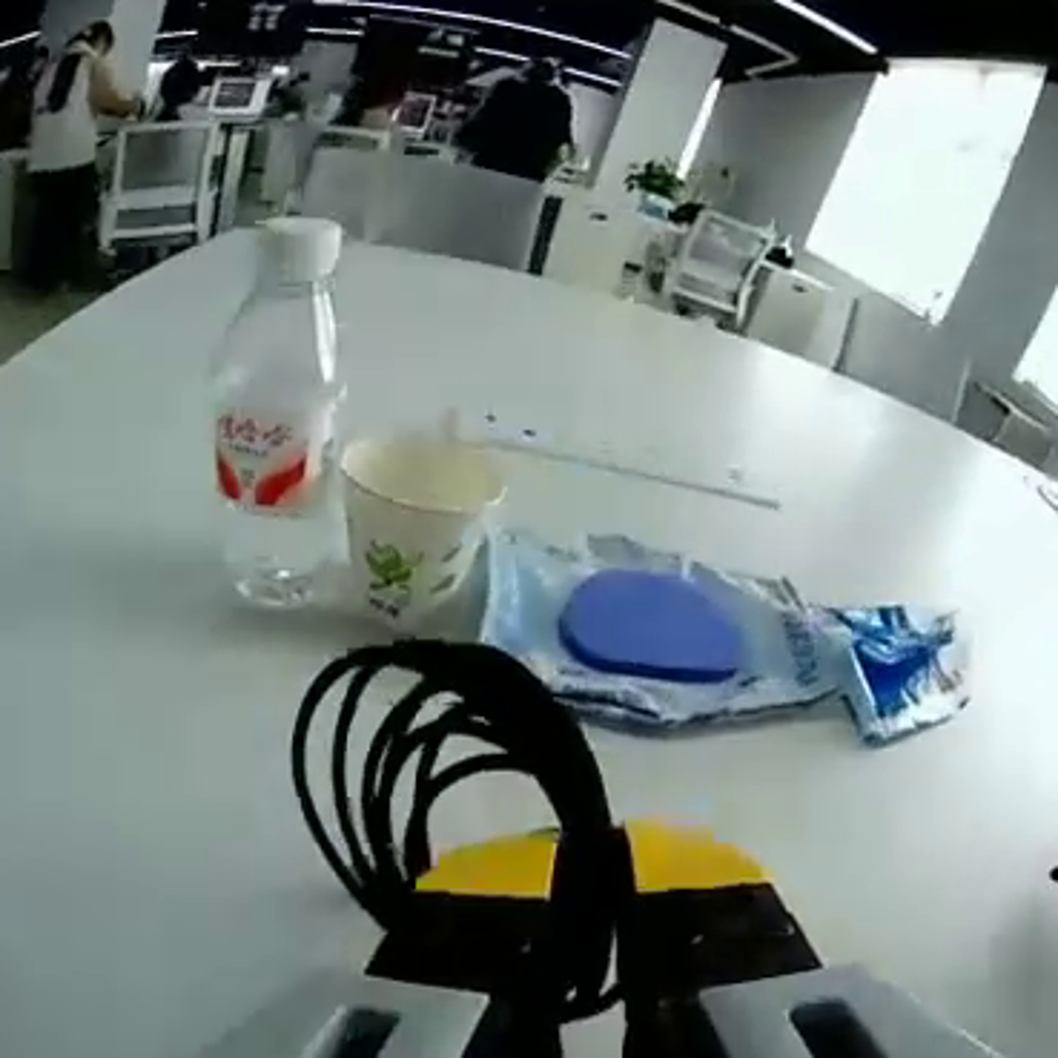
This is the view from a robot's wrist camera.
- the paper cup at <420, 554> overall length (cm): 8.4
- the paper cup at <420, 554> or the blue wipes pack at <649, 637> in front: paper cup
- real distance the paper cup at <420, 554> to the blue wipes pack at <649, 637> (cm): 13.3
